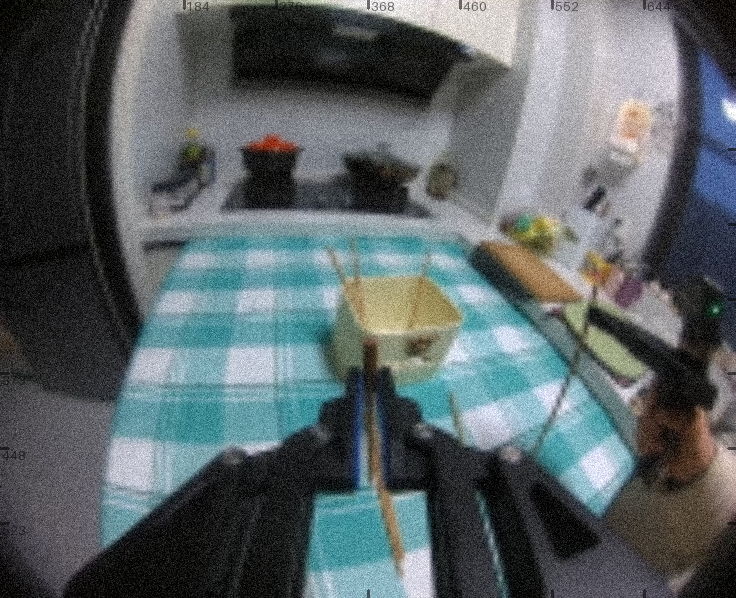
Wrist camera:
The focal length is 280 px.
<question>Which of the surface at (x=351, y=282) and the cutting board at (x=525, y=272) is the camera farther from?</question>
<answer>the cutting board at (x=525, y=272)</answer>
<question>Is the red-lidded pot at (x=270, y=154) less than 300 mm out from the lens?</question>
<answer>no</answer>
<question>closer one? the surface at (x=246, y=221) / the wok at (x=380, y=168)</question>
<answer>the surface at (x=246, y=221)</answer>
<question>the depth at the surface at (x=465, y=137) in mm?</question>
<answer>~1132 mm</answer>
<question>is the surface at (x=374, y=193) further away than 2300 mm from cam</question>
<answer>no</answer>
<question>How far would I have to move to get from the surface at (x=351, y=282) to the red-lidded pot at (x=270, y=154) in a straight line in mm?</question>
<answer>~686 mm</answer>
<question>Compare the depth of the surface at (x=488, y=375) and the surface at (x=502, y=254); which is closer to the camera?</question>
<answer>the surface at (x=488, y=375)</answer>
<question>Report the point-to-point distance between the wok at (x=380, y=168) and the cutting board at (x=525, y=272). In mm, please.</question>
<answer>~590 mm</answer>
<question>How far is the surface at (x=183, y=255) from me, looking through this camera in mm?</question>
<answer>~634 mm</answer>
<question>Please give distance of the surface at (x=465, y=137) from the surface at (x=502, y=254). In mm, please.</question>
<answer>~739 mm</answer>
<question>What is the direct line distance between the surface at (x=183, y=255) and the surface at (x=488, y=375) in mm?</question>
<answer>~772 mm</answer>
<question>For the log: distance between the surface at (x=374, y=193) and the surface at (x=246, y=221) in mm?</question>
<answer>~523 mm</answer>
